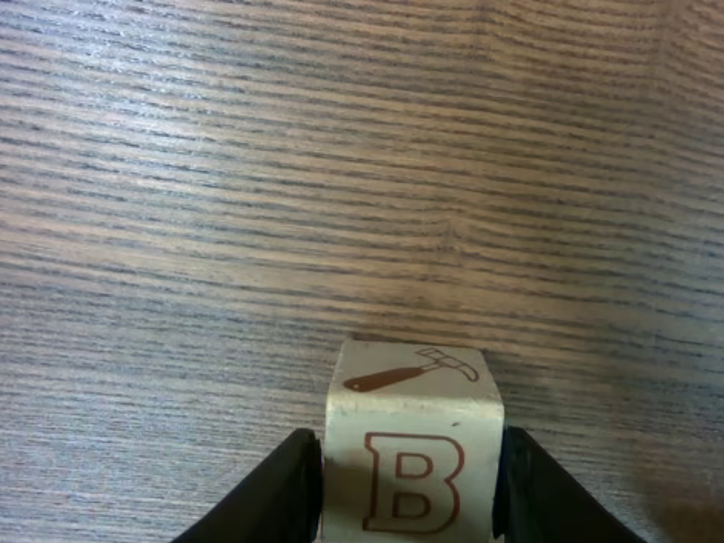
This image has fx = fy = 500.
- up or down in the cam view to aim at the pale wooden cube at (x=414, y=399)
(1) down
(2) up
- 2
